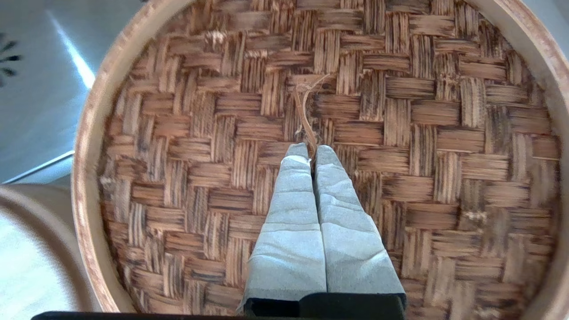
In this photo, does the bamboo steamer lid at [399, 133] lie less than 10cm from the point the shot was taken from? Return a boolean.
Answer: False
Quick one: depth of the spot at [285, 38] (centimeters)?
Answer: 18.2
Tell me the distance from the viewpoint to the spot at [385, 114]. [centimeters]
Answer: 17.2
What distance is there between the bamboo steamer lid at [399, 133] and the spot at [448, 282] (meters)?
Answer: 0.089
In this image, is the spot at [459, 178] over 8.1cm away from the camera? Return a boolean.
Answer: True
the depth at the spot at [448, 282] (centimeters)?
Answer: 16.1
